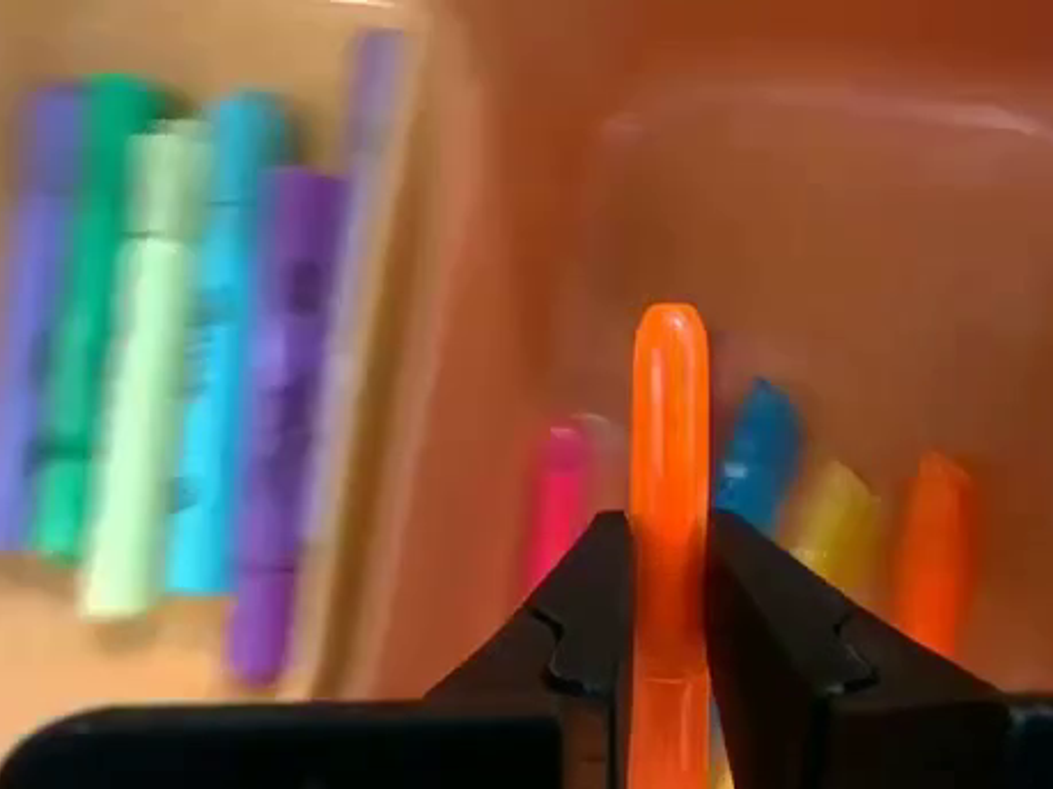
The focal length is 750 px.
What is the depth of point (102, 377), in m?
0.180
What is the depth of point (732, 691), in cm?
8.3
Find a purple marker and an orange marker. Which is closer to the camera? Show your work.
Purple marker: at (53, 106), depth ≈ 18.5 cm
Orange marker: at (937, 549), depth ≈ 15.4 cm
Compare the depths: 15.4 < 18.5
Answer: orange marker
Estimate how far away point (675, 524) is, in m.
0.096
